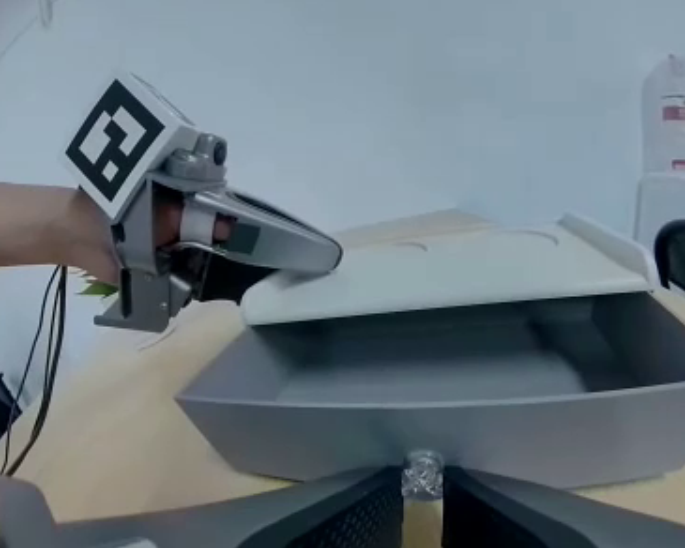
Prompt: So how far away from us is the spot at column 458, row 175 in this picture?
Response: Looks like 88.2 centimetres.

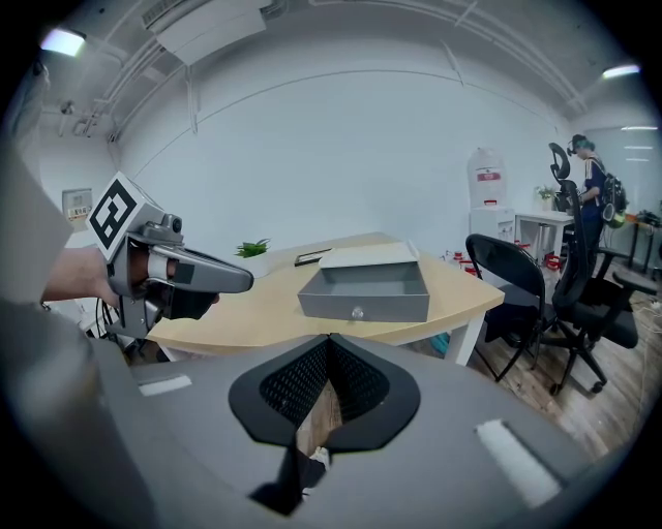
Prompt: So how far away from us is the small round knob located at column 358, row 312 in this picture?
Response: Looks like 26.0 centimetres.

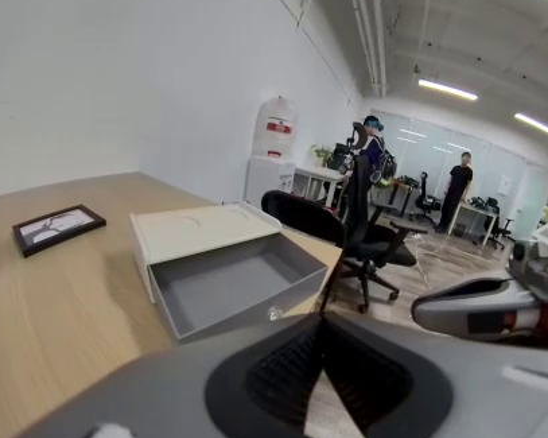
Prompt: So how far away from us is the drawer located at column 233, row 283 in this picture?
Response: Looks like 32.3 centimetres.

